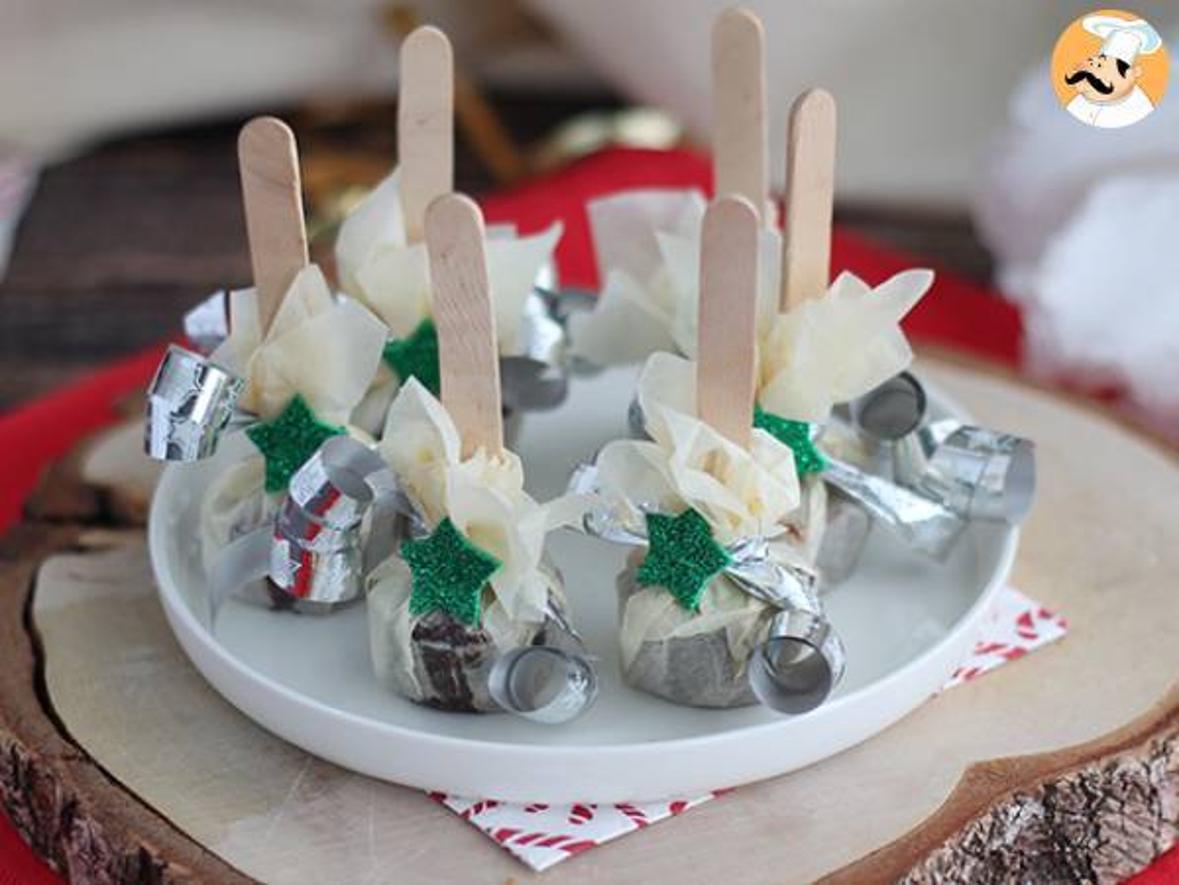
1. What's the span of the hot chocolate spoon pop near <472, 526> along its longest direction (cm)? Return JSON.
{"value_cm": 9.4}
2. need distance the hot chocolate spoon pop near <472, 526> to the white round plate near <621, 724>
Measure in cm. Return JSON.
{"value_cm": 4.8}
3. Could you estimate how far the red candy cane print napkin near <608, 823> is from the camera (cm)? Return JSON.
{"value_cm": 50.7}
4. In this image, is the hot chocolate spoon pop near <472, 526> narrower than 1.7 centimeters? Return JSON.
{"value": false}
